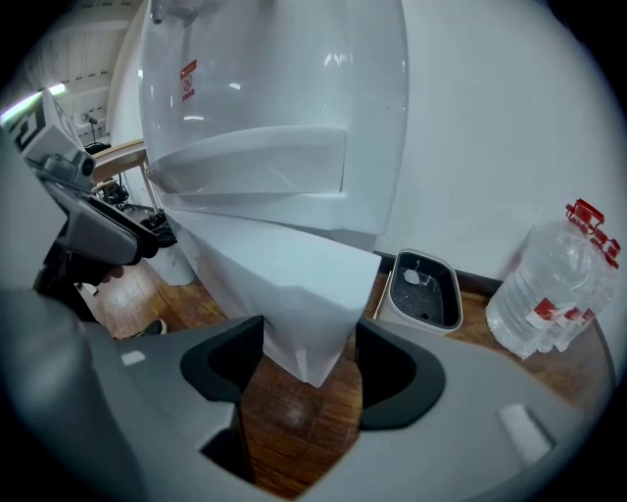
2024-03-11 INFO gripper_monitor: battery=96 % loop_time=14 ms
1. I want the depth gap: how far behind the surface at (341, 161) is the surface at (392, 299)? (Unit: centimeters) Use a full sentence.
The extra depth of the surface at (392, 299) over the surface at (341, 161) is 19.3cm.
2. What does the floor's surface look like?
Brown wood grain
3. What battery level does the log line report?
96 %
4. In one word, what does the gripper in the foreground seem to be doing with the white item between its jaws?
Holding
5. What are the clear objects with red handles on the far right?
They are large clear plastic bottles, grouped together on the floor.
